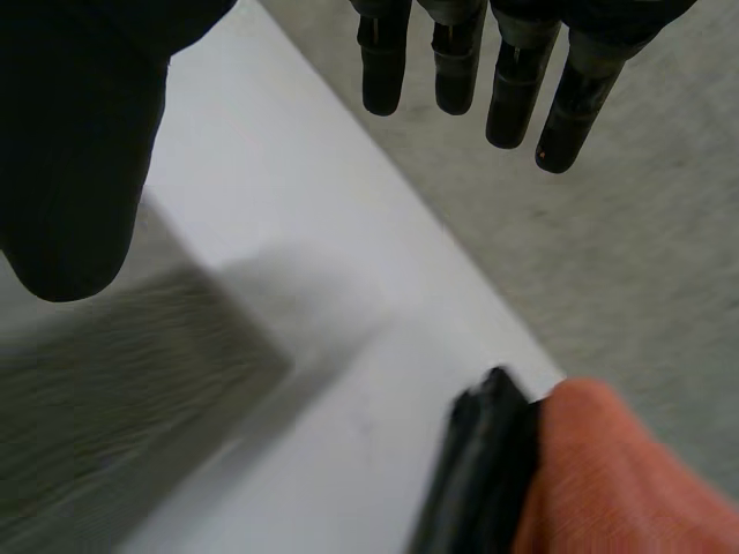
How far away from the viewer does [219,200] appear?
0.940 feet

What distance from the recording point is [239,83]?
1.343 feet

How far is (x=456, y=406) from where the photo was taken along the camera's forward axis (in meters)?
0.33

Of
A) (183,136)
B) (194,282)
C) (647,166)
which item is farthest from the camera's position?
(647,166)

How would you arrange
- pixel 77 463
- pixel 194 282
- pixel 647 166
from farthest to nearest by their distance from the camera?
pixel 647 166, pixel 194 282, pixel 77 463

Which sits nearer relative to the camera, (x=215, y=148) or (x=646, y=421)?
(x=215, y=148)

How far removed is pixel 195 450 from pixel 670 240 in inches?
21.32

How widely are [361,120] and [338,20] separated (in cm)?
13.0

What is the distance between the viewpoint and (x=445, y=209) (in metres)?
0.60

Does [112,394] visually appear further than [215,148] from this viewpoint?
No

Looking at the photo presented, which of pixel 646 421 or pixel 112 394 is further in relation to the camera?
pixel 646 421

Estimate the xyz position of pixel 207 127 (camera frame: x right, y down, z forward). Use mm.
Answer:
(-114, -105, 326)

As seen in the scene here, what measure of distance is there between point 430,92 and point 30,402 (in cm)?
53.5

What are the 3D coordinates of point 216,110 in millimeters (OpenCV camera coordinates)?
(-115, -126, 349)

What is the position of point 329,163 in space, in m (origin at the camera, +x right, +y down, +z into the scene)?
(-0.035, -0.109, 0.451)

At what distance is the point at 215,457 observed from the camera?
0.605 ft

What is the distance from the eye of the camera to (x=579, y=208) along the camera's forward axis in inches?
21.26

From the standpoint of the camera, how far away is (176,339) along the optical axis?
204 mm

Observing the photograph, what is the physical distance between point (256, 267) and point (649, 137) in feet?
1.51

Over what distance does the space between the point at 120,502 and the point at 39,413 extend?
0.04 meters

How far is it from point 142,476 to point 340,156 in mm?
382

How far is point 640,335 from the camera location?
0.55 metres

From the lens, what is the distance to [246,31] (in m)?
0.51
